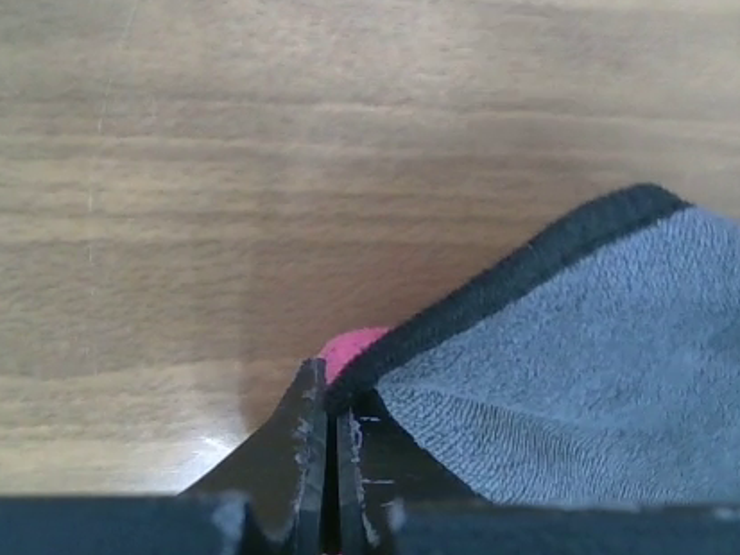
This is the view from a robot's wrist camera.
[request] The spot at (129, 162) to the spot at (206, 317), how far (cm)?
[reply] 4.3 centimeters
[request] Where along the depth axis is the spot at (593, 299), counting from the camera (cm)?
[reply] 19.0 centimeters
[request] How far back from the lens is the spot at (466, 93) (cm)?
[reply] 19.2 centimeters
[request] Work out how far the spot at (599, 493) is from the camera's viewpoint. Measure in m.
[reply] 0.211 meters
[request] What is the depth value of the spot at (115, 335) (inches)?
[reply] 6.7 inches
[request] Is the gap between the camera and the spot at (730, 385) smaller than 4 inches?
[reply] no
